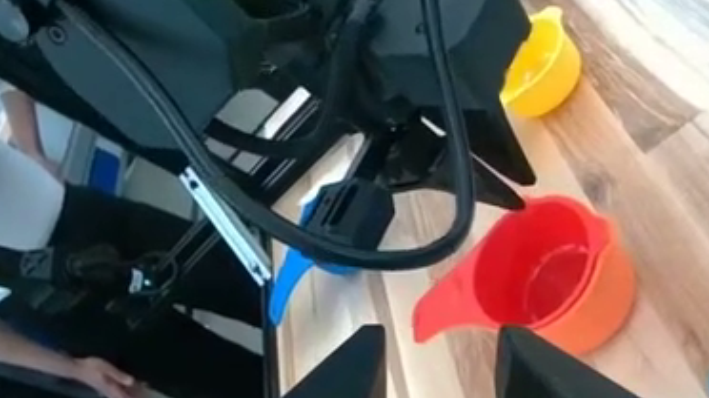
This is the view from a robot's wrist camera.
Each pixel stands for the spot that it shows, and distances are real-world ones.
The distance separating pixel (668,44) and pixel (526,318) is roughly 0.211 m.
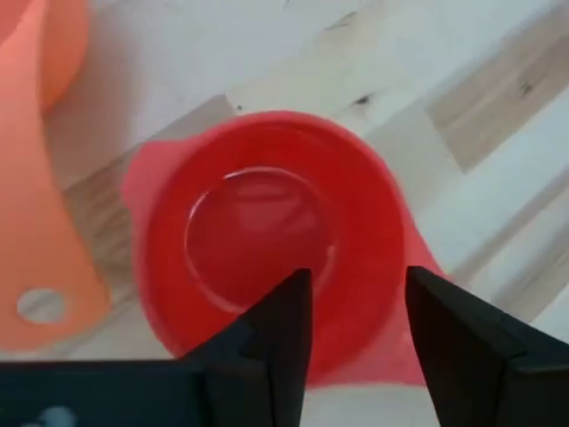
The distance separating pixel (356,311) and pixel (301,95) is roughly 0.091 m.
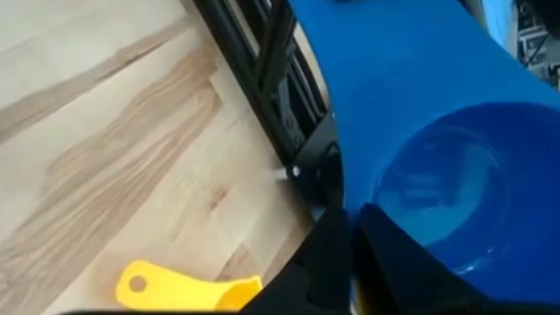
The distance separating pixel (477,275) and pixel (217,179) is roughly 0.276 m.
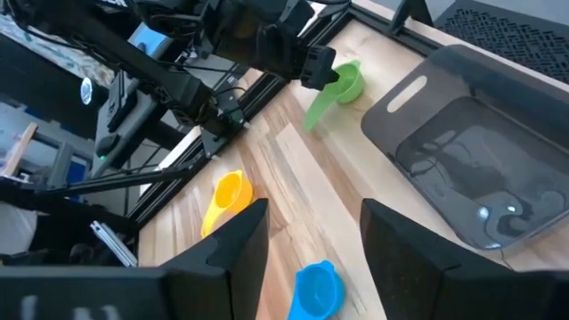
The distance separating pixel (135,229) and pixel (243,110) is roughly 0.424 m.
